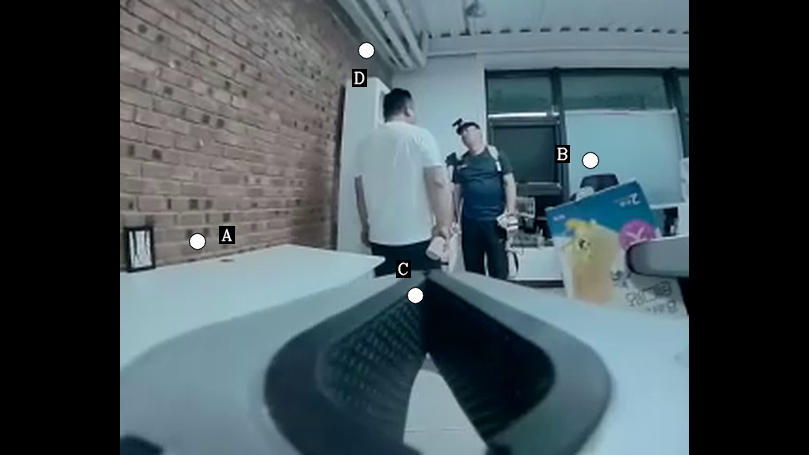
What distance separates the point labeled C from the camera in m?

0.11m

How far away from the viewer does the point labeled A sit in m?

1.08m

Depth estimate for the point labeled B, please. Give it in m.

3.07m

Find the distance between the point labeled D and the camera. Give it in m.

2.42m

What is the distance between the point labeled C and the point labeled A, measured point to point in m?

1.30m

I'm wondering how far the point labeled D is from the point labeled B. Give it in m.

2.98m

